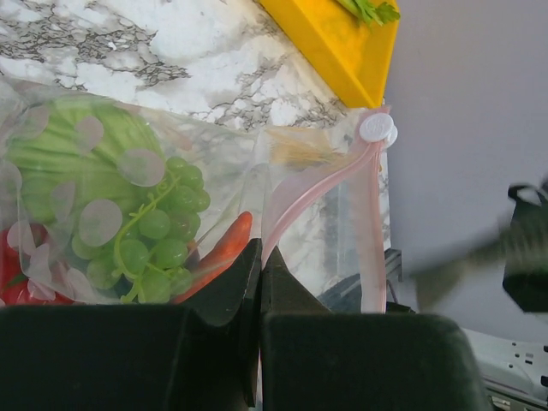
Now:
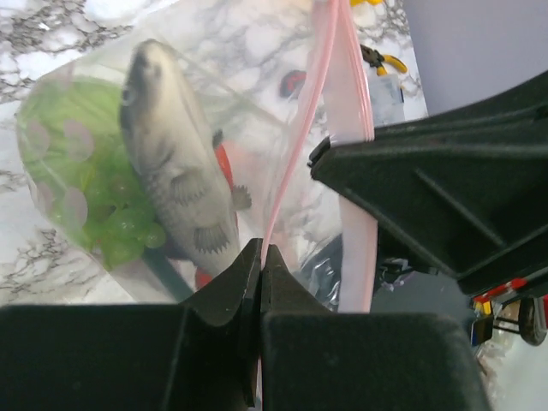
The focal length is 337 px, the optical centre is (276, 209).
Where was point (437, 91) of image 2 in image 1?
[399, 193]
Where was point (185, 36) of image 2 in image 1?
[224, 91]
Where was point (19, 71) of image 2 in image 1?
[76, 76]
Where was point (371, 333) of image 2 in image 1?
on the gripper
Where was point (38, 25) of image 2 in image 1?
[108, 43]
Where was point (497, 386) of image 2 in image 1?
out of view
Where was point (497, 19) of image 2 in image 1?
[455, 150]
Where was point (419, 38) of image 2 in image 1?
[392, 148]
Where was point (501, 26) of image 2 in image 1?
[456, 157]
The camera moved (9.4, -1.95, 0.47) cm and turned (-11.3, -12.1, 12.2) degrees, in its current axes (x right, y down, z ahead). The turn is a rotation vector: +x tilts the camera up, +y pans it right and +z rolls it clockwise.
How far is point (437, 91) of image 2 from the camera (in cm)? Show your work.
In image 1: (399, 193)
Lens distortion: small
Corrected for the turn = (399, 193) rotated by (11.3, 12.1, -12.2) degrees = (479, 81)
Disparity in x = 479 − 437 = 42 px
Pixels from centre = 479 − 276 = 203 px
Depth = (focal length × move right − pixels from centre × move ahead) / disparity = (337 × 9.4 − 203 × 0.47) / 42 = (3167.8 − 95.41) / 42 = 3072.39 / 42 = 73.2 cm
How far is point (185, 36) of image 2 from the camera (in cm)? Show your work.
In image 1: (224, 91)
Lens distortion: small
Corrected for the turn = (224, 91) rotated by (11.3, 12.1, -12.2) degrees = (261, 21)
Disparity in x = 261 − 185 = 76 px
Pixels from centre = 261 − 276 = -15 px
Depth = (focal length × move right − pixels from centre × move ahead) / disparity = (337 × 9.4 − (-15) × 0.47) / 76 = (3167.8 − (-7.05)) / 76 = 3174.85 / 76 = 41.8 cm
